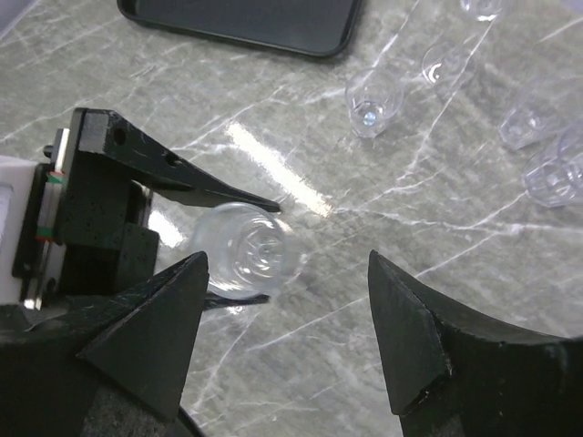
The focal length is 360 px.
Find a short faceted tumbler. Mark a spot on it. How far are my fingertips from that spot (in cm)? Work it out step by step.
Where the fingertips would meet: at (285, 261), depth ≈ 14.9 cm
Short faceted tumbler: at (373, 90), depth ≈ 46.8 cm
Forward = object depth − fingertip depth = 46.8 − 14.9 = 31.9 cm
Right of the fingertips ≈ 10.4 cm
Down from the fingertips ≈ -18.3 cm
Total distance = √(forward² + right² + down²) = √(31.9² + 10.4² + (-18.3)²) = 38.2 cm
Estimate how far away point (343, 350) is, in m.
0.422
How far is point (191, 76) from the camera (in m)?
0.501
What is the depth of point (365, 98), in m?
0.467
